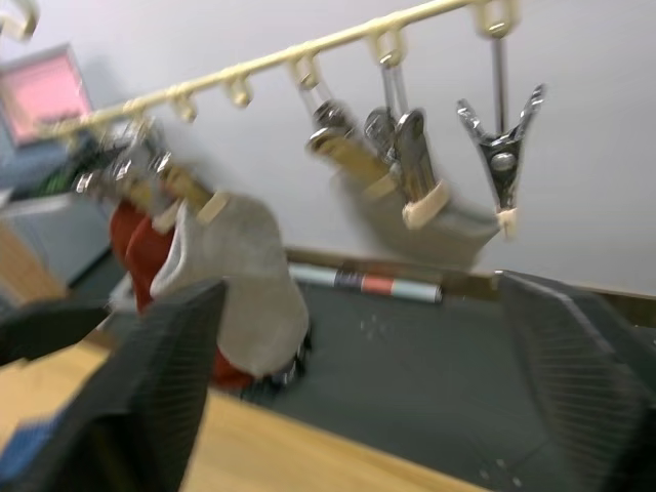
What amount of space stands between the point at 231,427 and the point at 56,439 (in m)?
0.304

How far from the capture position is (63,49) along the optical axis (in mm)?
1062

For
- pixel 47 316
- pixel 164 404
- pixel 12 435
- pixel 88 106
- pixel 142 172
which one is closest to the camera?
pixel 164 404

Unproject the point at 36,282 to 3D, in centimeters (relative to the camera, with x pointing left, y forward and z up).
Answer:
(34.8, 47.1, -4.7)

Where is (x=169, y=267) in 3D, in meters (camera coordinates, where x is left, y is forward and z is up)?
(0.100, 0.249, -0.015)

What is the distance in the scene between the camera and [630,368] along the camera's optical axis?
0.065 meters

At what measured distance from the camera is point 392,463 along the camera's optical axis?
0.933 feet

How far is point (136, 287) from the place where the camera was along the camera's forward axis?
29.0cm

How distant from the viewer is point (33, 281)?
1.536ft

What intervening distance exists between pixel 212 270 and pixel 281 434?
0.482 ft

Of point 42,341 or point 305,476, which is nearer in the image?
point 42,341

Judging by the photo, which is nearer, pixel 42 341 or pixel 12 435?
pixel 42 341

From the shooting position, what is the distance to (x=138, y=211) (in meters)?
0.267

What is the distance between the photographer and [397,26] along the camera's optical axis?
0.215m

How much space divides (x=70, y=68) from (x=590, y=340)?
135.1cm

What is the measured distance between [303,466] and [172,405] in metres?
0.264

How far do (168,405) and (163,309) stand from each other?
0.065 feet

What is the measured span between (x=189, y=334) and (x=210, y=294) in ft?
0.056

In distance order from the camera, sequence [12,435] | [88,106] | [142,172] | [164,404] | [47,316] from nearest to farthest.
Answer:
[164,404] → [47,316] → [142,172] → [12,435] → [88,106]

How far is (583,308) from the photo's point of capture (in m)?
0.075

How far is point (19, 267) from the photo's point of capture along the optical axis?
45.4 centimetres

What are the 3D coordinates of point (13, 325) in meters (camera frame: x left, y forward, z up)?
(0.139, 0.175, -0.036)
